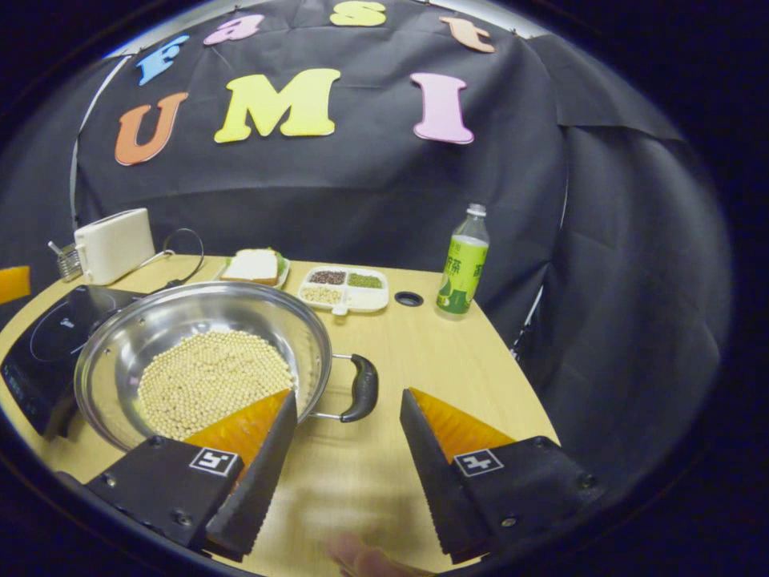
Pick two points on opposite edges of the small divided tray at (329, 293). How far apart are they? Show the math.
Physical size ≈ 17.2 cm
Edge pixels: (298, 290), (388, 290)
Size in the image = 388 − 298 = 90 px
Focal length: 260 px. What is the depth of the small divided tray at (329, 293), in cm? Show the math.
Depth = focal length × physical size ÷ size in the image = 260 × 17.2 ÷ 90 = 49.7 cm
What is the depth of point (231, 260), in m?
0.516
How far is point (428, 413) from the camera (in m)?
0.111
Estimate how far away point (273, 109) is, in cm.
54.7
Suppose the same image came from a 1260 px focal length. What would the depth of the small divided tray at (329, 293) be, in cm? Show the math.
Depth = focal length × physical size ÷ size in the image = 1260 × 17.2 ÷ 90 = 240.8 cm
